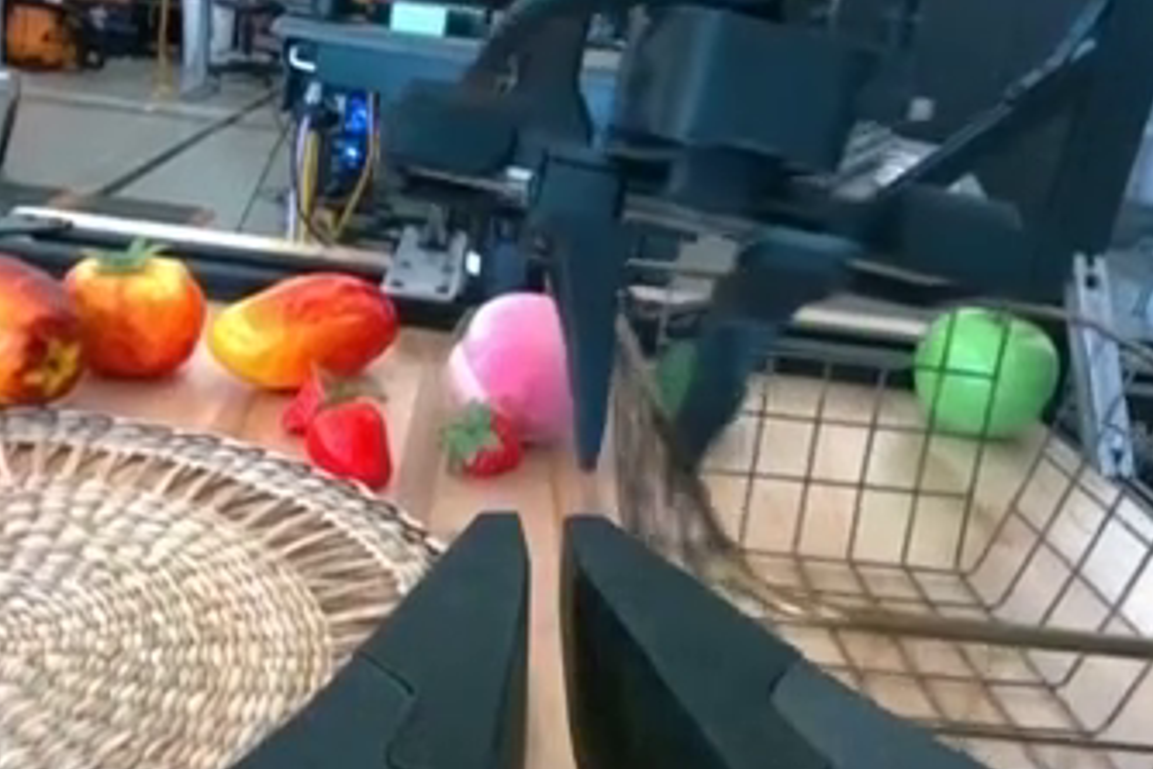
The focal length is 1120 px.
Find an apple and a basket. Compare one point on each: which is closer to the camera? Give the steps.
Apple: at (982, 360), depth ≈ 51.4 cm
Basket: at (1130, 594), depth ≈ 41.1 cm
Comparison: 41.1 < 51.4
Answer: basket
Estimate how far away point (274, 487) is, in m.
0.404
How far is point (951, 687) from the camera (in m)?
0.352
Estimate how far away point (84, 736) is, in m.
0.290
